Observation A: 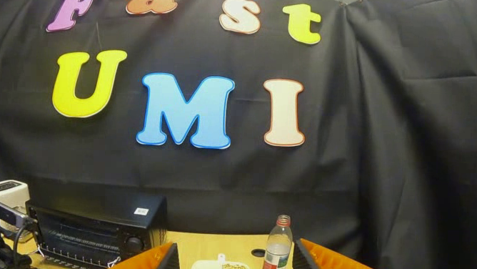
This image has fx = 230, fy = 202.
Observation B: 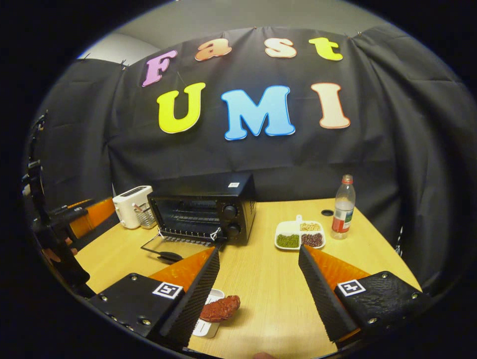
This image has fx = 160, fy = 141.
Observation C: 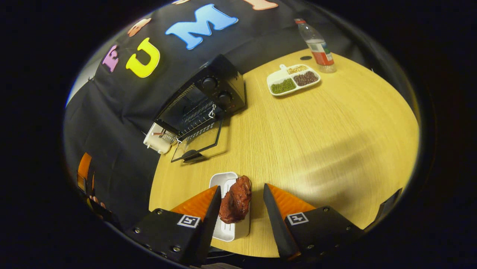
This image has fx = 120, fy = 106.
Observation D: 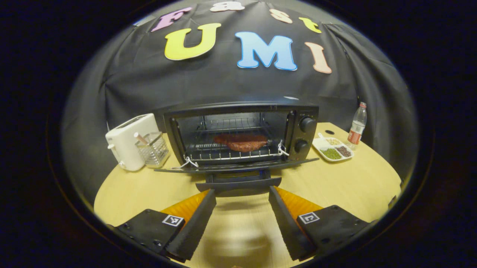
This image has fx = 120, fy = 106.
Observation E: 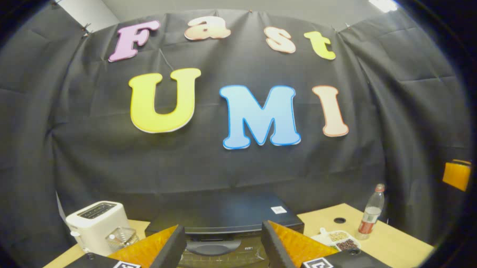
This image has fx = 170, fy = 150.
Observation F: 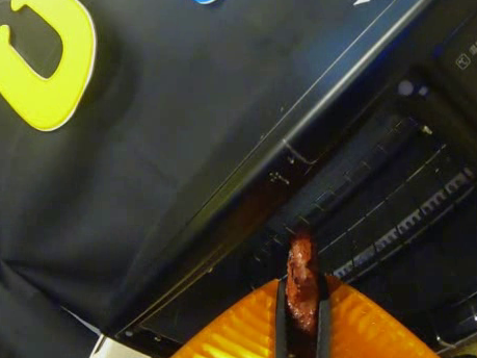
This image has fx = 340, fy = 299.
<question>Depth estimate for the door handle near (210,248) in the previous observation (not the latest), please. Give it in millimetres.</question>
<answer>That's 262 mm.</answer>
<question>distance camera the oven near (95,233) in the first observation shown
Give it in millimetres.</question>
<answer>About 493 mm from the camera.</answer>
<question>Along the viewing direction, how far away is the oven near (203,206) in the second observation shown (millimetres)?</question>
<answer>It's roughly 632 mm from the lens.</answer>
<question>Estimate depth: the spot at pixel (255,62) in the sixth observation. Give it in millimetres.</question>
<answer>Its depth is about 445 mm.</answer>
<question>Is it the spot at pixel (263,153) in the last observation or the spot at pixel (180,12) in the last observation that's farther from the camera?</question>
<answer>The more distant is the spot at pixel (180,12) in the last observation.</answer>
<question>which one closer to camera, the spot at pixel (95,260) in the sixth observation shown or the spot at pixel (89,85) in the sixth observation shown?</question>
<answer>That would be the spot at pixel (89,85) in the sixth observation shown.</answer>
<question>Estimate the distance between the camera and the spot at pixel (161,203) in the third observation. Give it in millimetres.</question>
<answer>It's roughly 371 mm from the lens.</answer>
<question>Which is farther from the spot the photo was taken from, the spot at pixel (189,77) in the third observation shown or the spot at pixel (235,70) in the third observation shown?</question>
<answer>Farther: the spot at pixel (235,70) in the third observation shown</answer>
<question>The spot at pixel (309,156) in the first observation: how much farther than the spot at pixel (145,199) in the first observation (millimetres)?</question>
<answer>Something like 321 mm.</answer>
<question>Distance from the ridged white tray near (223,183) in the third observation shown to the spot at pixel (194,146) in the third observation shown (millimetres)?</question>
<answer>The distance is about 201 mm.</answer>
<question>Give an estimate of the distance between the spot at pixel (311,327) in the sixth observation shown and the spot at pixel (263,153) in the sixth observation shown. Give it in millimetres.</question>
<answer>That's roughly 70 mm.</answer>
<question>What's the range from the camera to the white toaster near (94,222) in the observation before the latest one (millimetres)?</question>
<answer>Roughly 281 mm from the viewpoint.</answer>
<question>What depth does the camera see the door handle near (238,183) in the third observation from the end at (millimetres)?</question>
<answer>Depth: 147 mm.</answer>
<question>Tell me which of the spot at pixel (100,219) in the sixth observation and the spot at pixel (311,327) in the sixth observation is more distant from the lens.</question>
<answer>That would be the spot at pixel (100,219) in the sixth observation.</answer>
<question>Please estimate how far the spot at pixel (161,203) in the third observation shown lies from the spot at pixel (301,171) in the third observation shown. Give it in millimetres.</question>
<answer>It's about 557 mm.</answer>
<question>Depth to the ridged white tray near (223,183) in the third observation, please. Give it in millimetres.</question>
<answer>It's 226 mm away.</answer>
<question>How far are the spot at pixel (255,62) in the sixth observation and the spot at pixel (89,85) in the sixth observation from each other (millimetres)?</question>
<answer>Somewhere around 297 mm.</answer>
